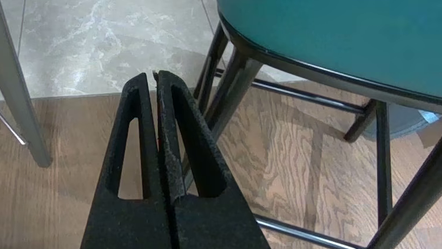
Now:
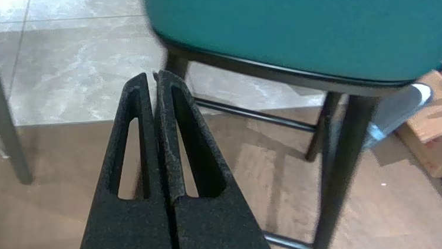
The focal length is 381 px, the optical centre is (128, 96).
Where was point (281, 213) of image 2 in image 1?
[320, 200]
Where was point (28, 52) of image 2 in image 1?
[35, 9]
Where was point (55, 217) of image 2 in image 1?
[78, 205]
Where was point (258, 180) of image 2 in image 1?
[294, 163]
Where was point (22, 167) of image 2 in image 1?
[38, 147]
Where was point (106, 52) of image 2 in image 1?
[123, 10]
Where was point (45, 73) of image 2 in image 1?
[56, 35]
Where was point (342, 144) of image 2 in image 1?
[437, 162]
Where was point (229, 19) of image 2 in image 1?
[357, 33]
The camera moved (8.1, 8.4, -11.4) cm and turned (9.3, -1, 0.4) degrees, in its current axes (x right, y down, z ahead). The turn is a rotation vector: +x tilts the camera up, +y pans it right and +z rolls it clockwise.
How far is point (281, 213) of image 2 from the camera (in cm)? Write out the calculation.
In image 1: (320, 200)
Lens distortion: small
Without the rotation = (320, 200) rotated by (-9.3, 1, -0.4) degrees = (341, 270)
Disparity in x = 341 - 281 = 60 px
Pixels from centre = 341 - 128 = 213 px
Depth = (focal length × move right - pixels from centre × move ahead) / disparity = (381 × 8.1 - 213 × (-11.4)) / 60 = (3086.1 - (-2428.2)) / 60 = 5514.3 / 60 = 91.9 cm
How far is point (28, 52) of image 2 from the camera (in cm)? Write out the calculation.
In image 1: (35, 9)
Lens distortion: small
Without the rotation = (35, 9) rotated by (-9.3, 1, -0.4) degrees = (44, 73)
Disparity in y = 73 - 52 = 21 px
Pixels from centre = 73 - 96 = -23 px
Depth = (focal length × move down - pixels from centre × move ahead) / disparity = (381 × 8.4 - (-23) × (-11.4)) / 21 = (3200.4 - 262.2) / 21 = 2938.2 / 21 = 139.9 cm
